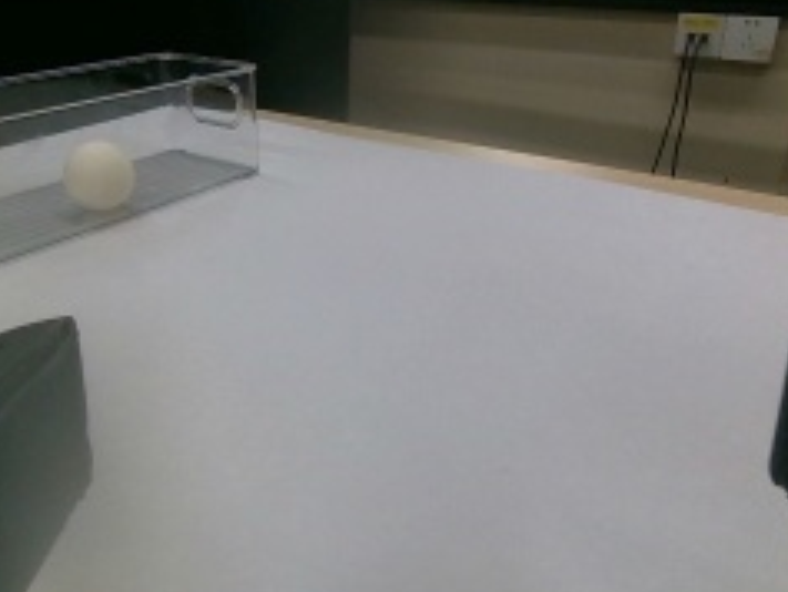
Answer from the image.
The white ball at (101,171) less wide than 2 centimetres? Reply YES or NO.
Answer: NO
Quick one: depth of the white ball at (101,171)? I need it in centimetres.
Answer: 40.3 centimetres
